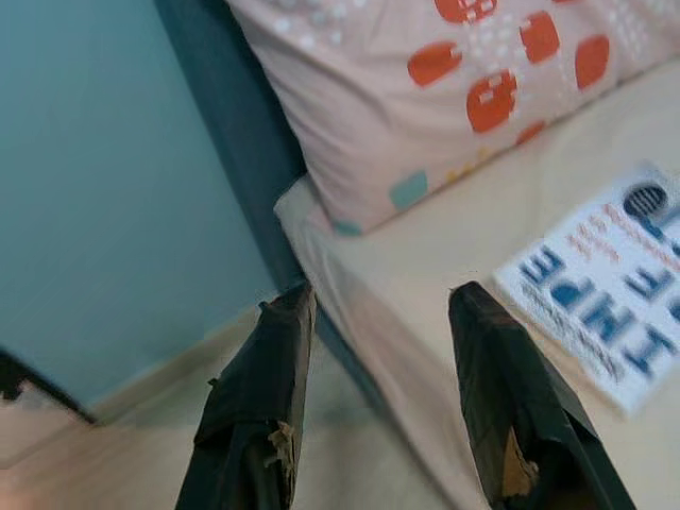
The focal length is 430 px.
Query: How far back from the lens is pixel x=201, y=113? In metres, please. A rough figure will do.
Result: 0.60 metres.
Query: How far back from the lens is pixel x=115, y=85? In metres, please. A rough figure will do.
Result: 0.55 metres.
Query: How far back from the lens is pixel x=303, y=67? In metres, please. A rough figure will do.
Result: 0.42 metres.
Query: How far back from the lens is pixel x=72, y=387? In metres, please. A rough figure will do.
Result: 0.79 metres.
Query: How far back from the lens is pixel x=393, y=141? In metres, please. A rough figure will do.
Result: 0.45 metres.
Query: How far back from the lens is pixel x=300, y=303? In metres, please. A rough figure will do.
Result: 0.10 metres.
